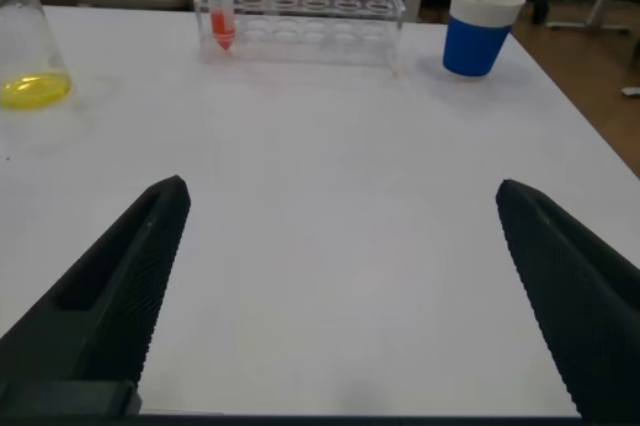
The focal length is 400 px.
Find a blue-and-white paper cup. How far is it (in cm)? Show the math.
Location: (486, 5)
Endpoints: (448, 26), (507, 34)
Size in pixels = √((507 - 448)² + (34 - 26)²) = 60 px
Physical size ≈ 6.5 cm
Distance from the camera = focal length × physical size / size in pixels = 400 × 6.5 / 60 = 43.3 cm
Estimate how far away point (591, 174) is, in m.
0.367
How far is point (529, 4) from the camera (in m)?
3.018
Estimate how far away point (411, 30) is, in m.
0.601
